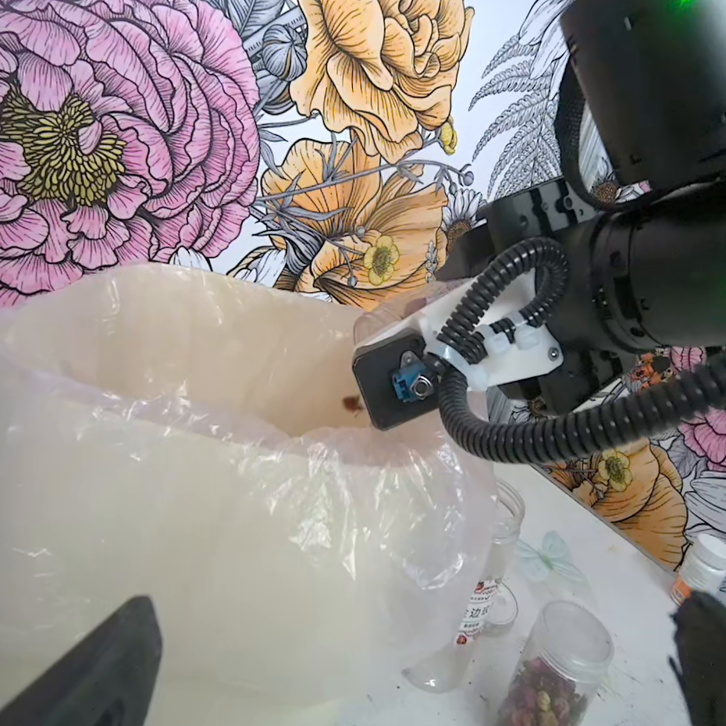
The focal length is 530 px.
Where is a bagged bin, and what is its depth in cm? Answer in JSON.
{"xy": [141, 444], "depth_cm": 19.2}
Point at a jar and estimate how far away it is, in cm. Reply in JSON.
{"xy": [568, 649], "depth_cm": 36.7}
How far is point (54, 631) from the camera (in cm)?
20.2
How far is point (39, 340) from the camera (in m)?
0.23
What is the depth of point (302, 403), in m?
0.40
